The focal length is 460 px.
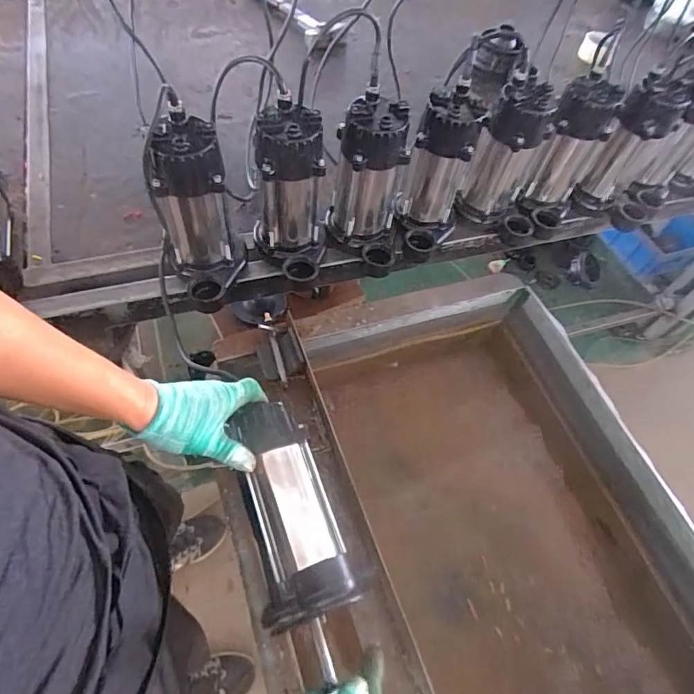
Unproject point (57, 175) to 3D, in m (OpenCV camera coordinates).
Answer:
(-0.524, -0.310, 0.839)

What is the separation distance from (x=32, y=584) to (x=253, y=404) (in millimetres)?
295

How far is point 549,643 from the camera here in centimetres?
69.0

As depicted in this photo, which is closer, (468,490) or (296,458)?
(296,458)

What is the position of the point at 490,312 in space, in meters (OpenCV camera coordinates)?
(0.270, -0.064, 0.872)

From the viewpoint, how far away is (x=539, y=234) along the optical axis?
32.47 inches

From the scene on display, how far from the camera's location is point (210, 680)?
104.4 centimetres

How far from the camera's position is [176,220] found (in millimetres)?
639

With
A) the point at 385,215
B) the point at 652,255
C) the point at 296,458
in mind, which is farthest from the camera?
the point at 652,255

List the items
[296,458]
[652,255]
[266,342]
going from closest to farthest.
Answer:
[296,458] → [266,342] → [652,255]

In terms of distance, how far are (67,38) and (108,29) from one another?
9.3 cm

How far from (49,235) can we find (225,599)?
0.896m

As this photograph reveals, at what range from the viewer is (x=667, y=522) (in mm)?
647

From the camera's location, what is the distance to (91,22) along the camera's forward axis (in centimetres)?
110.5

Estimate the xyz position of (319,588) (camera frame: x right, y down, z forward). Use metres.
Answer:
(-0.023, 0.206, 0.396)

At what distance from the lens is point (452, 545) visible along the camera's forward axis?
2.486 ft

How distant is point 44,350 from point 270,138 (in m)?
0.369

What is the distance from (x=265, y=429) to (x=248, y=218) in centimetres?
43.0

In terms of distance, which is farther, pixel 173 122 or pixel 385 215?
pixel 385 215

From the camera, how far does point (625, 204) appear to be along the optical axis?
0.901m

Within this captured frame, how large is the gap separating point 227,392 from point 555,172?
694 millimetres

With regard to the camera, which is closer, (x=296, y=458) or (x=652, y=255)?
(x=296, y=458)

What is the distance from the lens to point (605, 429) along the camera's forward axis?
70.8 cm
